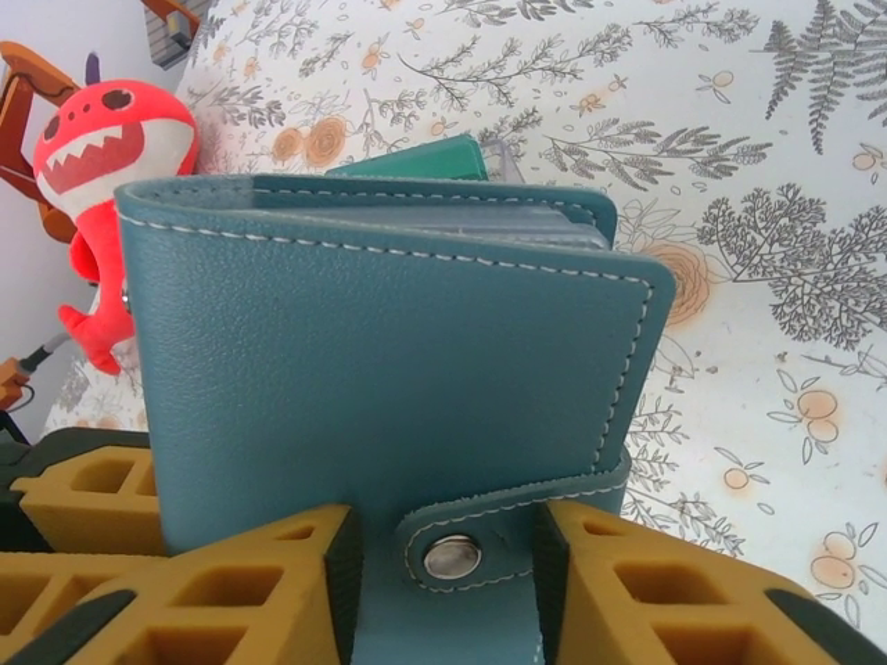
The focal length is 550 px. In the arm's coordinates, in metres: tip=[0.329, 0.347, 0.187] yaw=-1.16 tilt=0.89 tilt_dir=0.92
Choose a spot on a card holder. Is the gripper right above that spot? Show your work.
Card holder: at (390, 376)
Spot straight below the gripper: (448, 530)
Gap right in the picture ≈ 0.005 m (measured parallel to the ground, though from here the point appears left of the landing spot)
Gap up in the picture ≈ 0.022 m
Picture right, in the arm's axes = (cos(yaw), sin(yaw)) = (cos(-1.16), sin(-1.16)) = (0.399, -0.917)
Picture up, in the arm's axes = (-sin(yaw), cos(yaw)) = (0.917, 0.399)
Move = gap right * picture right + gap up * picture up = 0.005 * (0.399, -0.917) + 0.022 * (0.917, 0.399) = (0.022, 0.004) m
New position = tip + move = (0.329, 0.347) + (0.022, 0.004) = (0.351, 0.351) m
Distance to move = sqrt(0.022^2 + 0.004^2) = 0.022 m
Lined up (within 0.02 m)? 0.022 >= 0.02, so no
